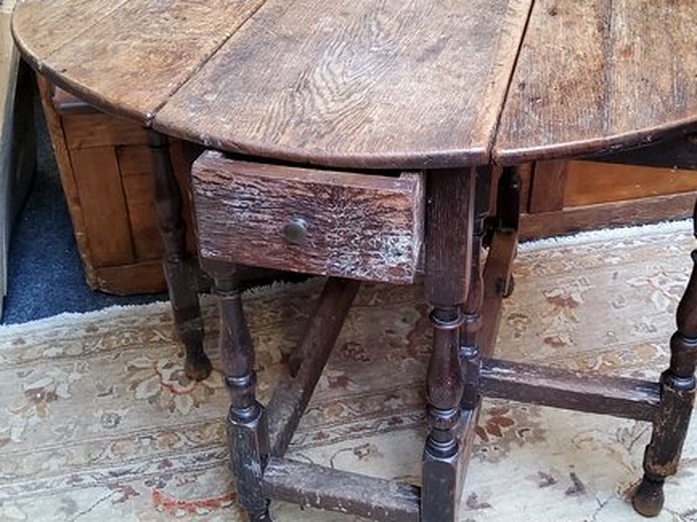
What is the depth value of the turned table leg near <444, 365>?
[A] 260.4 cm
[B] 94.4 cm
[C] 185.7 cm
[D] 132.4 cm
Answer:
C
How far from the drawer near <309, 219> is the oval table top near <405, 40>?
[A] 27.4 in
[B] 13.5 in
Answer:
B
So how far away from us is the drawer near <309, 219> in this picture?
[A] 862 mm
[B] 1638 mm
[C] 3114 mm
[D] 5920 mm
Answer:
B
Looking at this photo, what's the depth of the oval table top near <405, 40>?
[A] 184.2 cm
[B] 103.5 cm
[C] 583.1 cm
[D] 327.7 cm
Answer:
A
